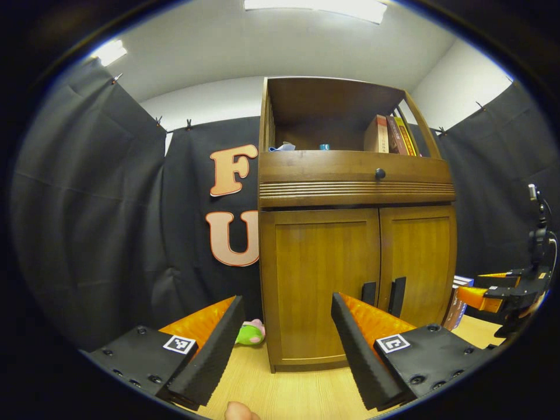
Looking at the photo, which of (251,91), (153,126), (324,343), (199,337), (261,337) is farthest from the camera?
(251,91)

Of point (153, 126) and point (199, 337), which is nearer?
point (199, 337)

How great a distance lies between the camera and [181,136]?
107.4 cm

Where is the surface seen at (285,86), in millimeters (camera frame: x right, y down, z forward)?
(17, -574, 604)

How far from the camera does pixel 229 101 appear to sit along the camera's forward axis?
4.826 feet

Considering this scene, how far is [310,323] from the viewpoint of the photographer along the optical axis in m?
0.378

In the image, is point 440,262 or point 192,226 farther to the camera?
point 192,226

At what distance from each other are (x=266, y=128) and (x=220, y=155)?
0.582m

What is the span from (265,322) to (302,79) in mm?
927

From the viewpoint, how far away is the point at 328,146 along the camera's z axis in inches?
26.07

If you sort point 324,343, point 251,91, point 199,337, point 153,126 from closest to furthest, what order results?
point 199,337 → point 324,343 → point 153,126 → point 251,91

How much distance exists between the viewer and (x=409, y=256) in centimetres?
37.6

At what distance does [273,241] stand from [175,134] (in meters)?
1.199

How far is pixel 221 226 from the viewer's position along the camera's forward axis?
0.950 m

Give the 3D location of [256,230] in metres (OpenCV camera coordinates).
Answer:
(-0.117, 0.119, 0.931)

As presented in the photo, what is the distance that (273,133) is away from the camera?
729 mm

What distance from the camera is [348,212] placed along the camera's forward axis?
40.8cm

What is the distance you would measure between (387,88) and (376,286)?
85.0cm

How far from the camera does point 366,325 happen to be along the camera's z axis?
0.085 m

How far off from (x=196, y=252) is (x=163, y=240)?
205mm

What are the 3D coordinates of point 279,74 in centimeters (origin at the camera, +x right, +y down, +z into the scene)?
(-2.4, -205.9, 187.0)

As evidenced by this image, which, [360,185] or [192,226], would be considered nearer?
[360,185]

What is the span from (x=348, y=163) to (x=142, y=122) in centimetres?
113.6
